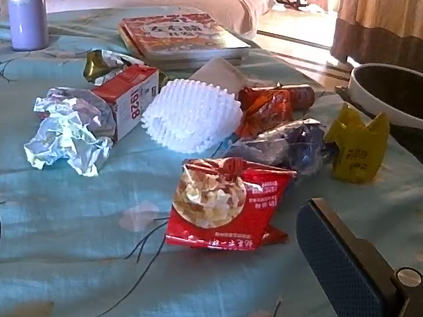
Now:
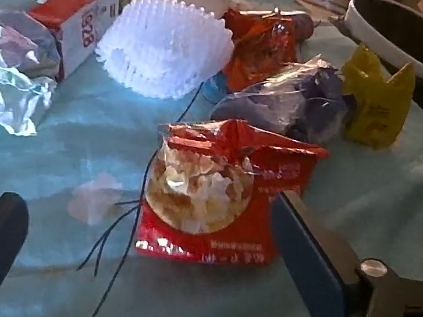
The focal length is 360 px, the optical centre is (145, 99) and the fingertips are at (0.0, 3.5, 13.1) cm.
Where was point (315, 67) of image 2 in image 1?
[302, 123]
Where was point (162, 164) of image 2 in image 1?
[183, 183]
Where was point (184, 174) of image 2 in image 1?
[198, 189]
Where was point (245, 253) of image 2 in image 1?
[239, 240]
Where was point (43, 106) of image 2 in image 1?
[103, 157]
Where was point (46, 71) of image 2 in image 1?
[105, 132]
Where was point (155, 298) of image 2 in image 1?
[178, 275]
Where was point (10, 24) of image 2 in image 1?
[80, 97]
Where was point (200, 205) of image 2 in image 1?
[209, 210]
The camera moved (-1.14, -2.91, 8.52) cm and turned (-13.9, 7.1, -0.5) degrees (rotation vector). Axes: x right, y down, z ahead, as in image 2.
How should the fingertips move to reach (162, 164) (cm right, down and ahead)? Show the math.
In image 1: (183, 183)
Lens distortion: small
With the camera's turn undone = (183, 183) rotated by (13.9, -7.1, 0.5) degrees = (137, 94)
Parallax in y = 94 - 164 = -70 px
Pixels from centre = 94 - 99 = -5 px
Depth = (focal length · move down - pixels from centre · move ahead) / parallax = (360 · (-2.91) - (-5) · 8.52) / (-70) = (-1047.6 - (-42.6)) / (-70) = -1005 / (-70) = 14.4 cm
Right of the camera = (x - centre x) · depth / focal length = (162 - 145) · 14.4 / 360 = 0.7 cm
Down from the camera = (y - centre y) · depth / focal length = (164 - 99) · 14.4 / 360 = 2.6 cm
Offset = (right, down, depth) - fingertips = (0.7, 2.6, 14.4) - (0.0, 3.5, 13.1) = (0.7, -0.9, 1.3) cm
Is that point where the fingertips would close? no
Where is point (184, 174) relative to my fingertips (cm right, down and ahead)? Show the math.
In image 1: (198, 189)
Lens distortion: small
With the camera's turn undone = (198, 189) rotated by (13.9, -7.1, 0.5) degrees = (152, 100)
Parallax in y = 100 - 174 = -74 px
Pixels from centre = 100 - 99 = 1 px
Depth = (focal length · move down - pixels from centre · move ahead) / parallax = (360 · (-2.91) - 1 · 8.52) / (-74) = (-1047.6 - 8.52) / (-74) = -1056.12 / (-74) = 14.3 cm
Right of the camera = (x - centre x) · depth / focal length = (184 - 145) · 14.3 / 360 = 1.5 cm
Down from the camera = (y - centre y) · depth / focal length = (174 - 99) · 14.3 / 360 = 3.0 cm
Offset = (right, down, depth) - fingertips = (1.5, 3.0, 14.3) - (0.0, 3.5, 13.1) = (1.5, -0.5, 1.2) cm
Is that point where the fingertips would close? maybe
